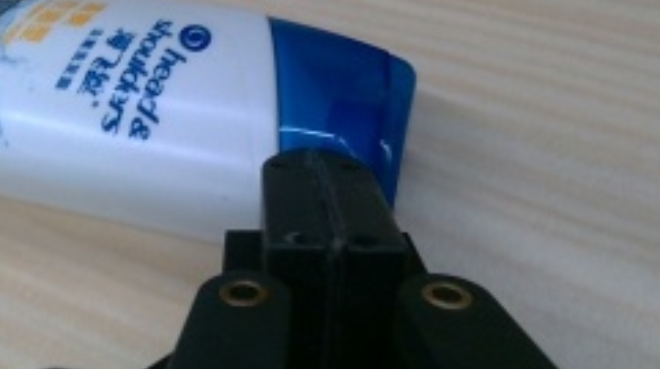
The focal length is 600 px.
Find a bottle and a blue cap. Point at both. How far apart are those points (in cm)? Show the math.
Bottle: at (99, 105), depth ≈ 12.2 cm
Blue cap: at (346, 83), depth ≈ 12.0 cm
Offset across the image ≈ 5.0 cm
Depth offset = 12.2 - 12.0 = 0.2 cm
Distance = √(offset across the image² + depth offset²) = √(5.0² + 0.2²) = 5.0 cm
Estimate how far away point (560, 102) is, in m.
0.14
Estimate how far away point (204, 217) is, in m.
0.12
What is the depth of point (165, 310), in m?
0.13
